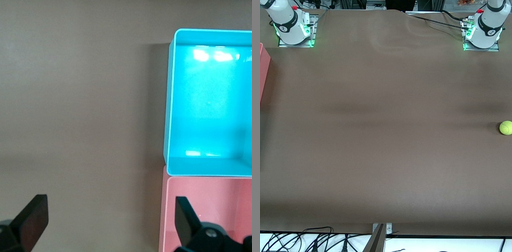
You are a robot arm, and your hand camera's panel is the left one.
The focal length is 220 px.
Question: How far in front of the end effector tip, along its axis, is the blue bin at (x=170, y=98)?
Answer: 0.335 metres

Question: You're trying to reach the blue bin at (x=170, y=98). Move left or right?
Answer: right

